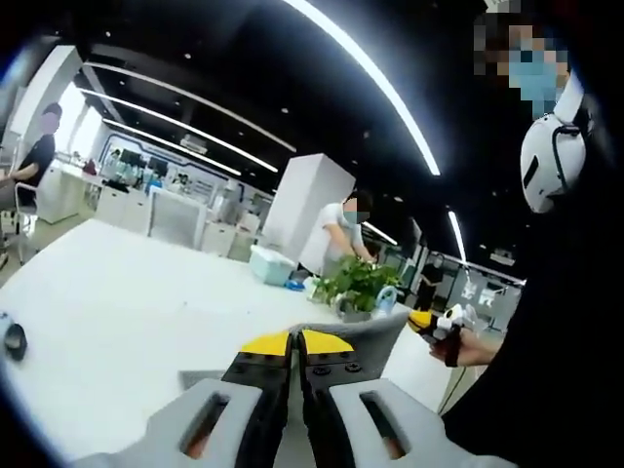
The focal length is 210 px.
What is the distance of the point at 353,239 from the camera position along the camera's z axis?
6.186ft

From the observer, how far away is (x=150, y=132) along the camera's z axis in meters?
4.109

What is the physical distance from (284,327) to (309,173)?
11.387ft

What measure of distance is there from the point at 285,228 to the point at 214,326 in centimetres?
331.6

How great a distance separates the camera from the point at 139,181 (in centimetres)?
389.5

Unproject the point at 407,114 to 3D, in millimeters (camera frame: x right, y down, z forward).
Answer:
(1024, -1207, 1585)

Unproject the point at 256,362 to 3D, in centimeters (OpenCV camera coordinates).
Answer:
(-1.9, 5.2, 7.4)

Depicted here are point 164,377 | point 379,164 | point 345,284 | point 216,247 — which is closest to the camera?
point 164,377

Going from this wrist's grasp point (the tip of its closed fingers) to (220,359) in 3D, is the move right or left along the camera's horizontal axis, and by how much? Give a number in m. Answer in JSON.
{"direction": "left", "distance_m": 0.158}

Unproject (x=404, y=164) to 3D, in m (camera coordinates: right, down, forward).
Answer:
(1.705, -1.229, 3.040)

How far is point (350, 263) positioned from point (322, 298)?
0.709ft

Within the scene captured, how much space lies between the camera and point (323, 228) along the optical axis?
182.8 centimetres

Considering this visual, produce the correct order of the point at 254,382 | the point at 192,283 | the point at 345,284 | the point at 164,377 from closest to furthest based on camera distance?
1. the point at 254,382
2. the point at 164,377
3. the point at 192,283
4. the point at 345,284

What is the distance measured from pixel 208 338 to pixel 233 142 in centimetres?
522.7

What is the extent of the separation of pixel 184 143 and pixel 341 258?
19.554 feet

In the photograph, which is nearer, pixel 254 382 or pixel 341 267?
pixel 254 382

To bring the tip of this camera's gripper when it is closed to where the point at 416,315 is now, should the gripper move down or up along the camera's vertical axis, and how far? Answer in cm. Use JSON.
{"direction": "down", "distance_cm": 10.2}

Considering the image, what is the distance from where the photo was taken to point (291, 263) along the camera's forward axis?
3.364 feet

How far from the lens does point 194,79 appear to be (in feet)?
7.446

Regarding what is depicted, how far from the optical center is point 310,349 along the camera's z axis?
0.282ft

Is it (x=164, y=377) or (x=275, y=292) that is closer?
(x=164, y=377)

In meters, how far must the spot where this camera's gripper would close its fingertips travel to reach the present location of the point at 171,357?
0.312

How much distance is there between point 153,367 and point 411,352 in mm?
835

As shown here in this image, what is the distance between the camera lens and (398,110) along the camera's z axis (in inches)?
62.35

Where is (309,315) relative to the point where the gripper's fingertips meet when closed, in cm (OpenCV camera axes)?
(2.7, 25.2, 63.7)

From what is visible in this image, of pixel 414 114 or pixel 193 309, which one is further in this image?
pixel 414 114

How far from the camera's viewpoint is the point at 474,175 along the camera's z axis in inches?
86.58
